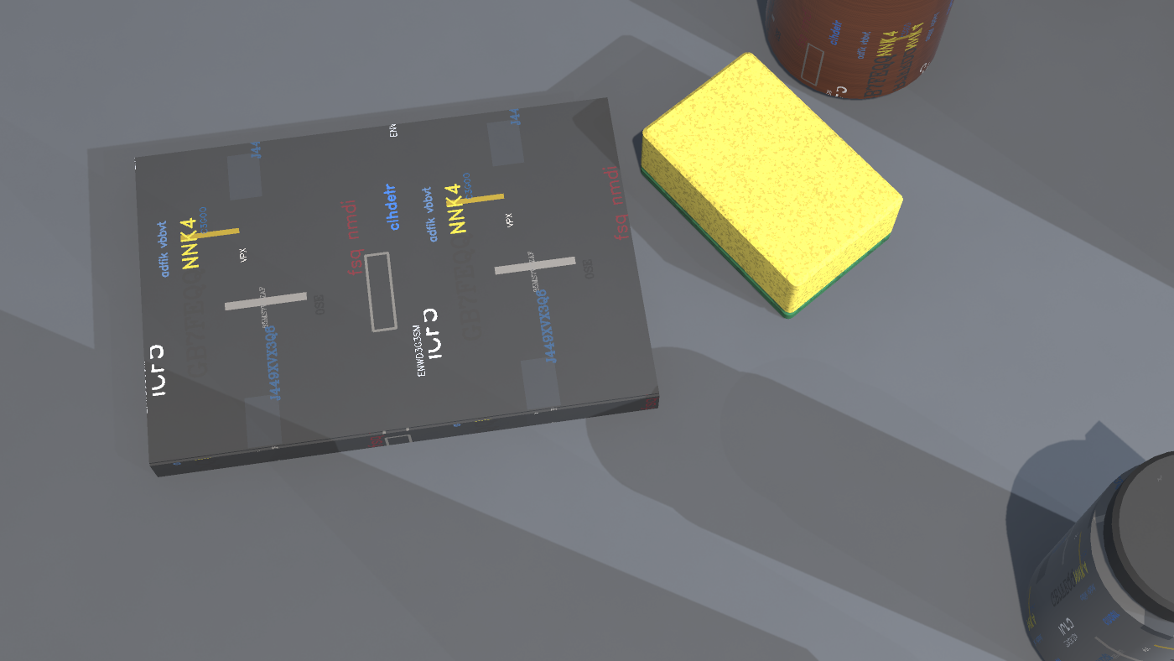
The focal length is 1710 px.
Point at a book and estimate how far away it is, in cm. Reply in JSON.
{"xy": [387, 287], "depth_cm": 76.8}
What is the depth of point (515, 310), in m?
0.763
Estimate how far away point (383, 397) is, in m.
0.747
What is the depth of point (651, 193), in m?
0.805
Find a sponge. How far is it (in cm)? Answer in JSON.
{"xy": [768, 184], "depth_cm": 76.3}
